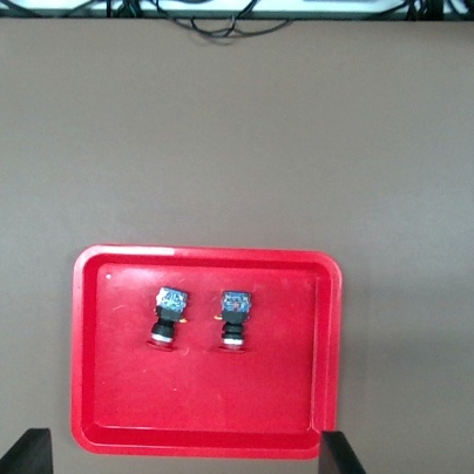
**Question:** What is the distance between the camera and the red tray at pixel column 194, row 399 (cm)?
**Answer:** 59.9

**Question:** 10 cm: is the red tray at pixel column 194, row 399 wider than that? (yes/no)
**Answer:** Yes.

